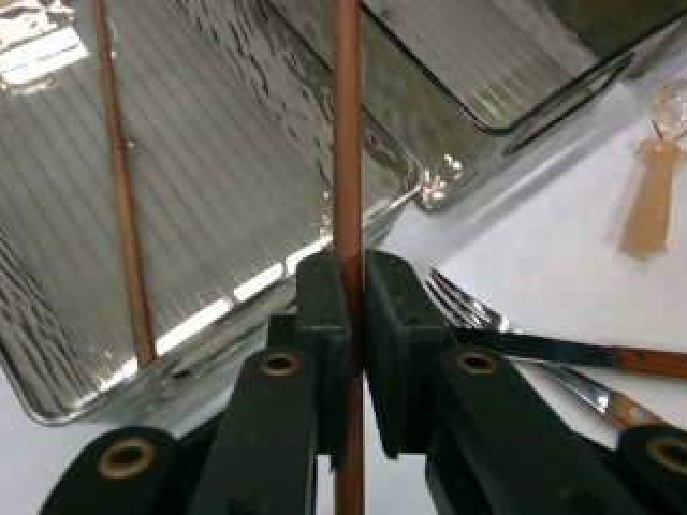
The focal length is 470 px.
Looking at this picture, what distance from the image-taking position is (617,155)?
0.971ft

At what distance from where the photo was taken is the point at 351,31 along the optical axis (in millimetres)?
94

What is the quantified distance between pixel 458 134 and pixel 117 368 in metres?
0.18

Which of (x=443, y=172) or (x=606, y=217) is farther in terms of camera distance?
(x=606, y=217)

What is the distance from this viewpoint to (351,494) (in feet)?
0.30

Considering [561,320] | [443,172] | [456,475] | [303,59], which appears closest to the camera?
[456,475]

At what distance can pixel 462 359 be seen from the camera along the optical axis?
0.07m

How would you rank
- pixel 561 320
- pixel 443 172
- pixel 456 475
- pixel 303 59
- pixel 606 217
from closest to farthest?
pixel 456 475 < pixel 303 59 < pixel 443 172 < pixel 561 320 < pixel 606 217

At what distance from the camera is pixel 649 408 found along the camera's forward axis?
0.24 meters

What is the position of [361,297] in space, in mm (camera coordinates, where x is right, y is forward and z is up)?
(3, 92, -8)

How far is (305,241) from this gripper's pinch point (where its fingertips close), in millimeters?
131

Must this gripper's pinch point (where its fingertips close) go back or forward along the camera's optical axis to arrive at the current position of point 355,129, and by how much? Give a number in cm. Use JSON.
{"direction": "back", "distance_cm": 2.0}

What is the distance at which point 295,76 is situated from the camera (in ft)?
0.71

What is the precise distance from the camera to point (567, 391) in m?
0.24

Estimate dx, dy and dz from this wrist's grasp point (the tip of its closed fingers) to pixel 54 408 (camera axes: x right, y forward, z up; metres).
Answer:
(-0.089, 0.020, -0.038)

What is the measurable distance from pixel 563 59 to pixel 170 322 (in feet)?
0.96

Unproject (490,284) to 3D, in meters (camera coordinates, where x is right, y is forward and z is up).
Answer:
(0.077, 0.251, -0.014)

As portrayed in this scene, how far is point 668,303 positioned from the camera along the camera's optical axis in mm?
262

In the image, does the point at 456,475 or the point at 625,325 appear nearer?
the point at 456,475

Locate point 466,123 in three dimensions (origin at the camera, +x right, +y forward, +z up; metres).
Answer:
(0.050, 0.192, 0.054)

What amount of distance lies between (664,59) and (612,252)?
0.14 m

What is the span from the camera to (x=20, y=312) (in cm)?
16.7

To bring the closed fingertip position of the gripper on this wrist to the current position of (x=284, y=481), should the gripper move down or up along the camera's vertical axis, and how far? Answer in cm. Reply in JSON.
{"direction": "down", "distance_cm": 1.6}

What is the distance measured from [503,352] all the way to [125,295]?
18.3cm

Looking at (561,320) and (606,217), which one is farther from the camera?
(606,217)

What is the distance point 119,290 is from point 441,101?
0.17 metres

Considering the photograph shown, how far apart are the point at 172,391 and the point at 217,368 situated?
2.2 cm
